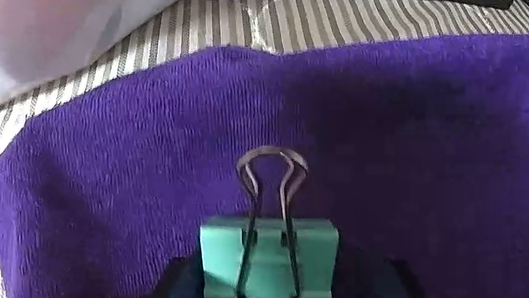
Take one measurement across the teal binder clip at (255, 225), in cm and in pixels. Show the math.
Real size ≈ 3.9 cm
Edge pixels: (202, 225), (332, 225)
Size in pixels = 332 − 202 = 130 px
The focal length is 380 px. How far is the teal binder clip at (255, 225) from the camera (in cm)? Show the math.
Distance from the camera = focal length × real size ÷ size in pixels = 380 × 3.9 ÷ 130 = 11.4 cm
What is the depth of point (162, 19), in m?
0.187
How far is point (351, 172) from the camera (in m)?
0.144
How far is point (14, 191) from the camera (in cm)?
9.9
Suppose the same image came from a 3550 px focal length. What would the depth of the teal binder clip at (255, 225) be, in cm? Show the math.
Distance from the camera = focal length × real size ÷ size in pixels = 3550 × 3.9 ÷ 130 = 106.5 cm
